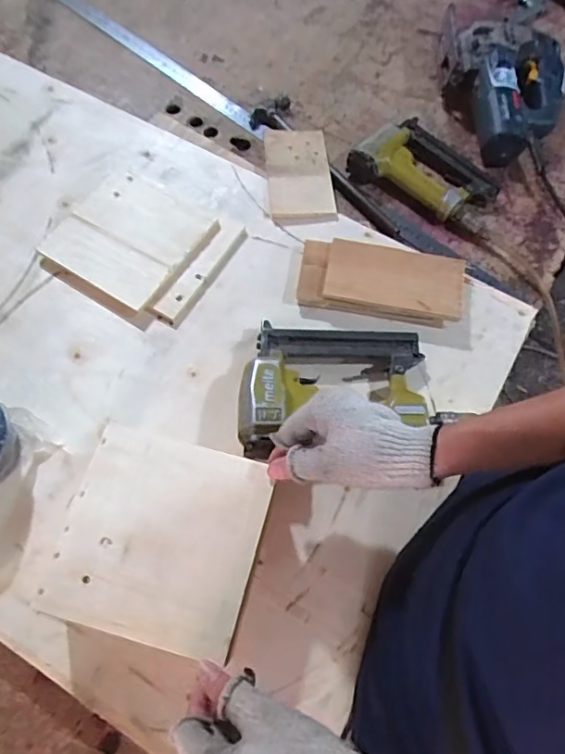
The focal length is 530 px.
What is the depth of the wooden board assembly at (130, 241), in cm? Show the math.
Edge pixels: (73, 205), (209, 288)
Actual span ≈ 21.4 cm
Span in the image = √((209 - 73)² + (288 - 205)²) = 159 px
Distance from the camera = focal length × actual span / span in the image = 530 × 21.4 / 159 = 71.3 cm
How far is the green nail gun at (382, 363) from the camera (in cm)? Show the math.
Edge pixels: (248, 458), (466, 414)
Actual span ≈ 25.5 cm
Span in the image = √((466 - 248)² + (458 - 414)²) = 222 px
Distance from the camera = focal length × actual span / span in the image = 530 × 25.5 / 222 = 60.9 cm
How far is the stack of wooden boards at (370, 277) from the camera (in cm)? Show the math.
Edge pixels: (299, 271), (464, 297)
Actual span ≈ 21.8 cm
Span in the image = √((464 - 299)² + (297 - 271)²) = 167 px
Distance from the camera = focal length × actual span / span in the image = 530 × 21.8 / 167 = 69.2 cm
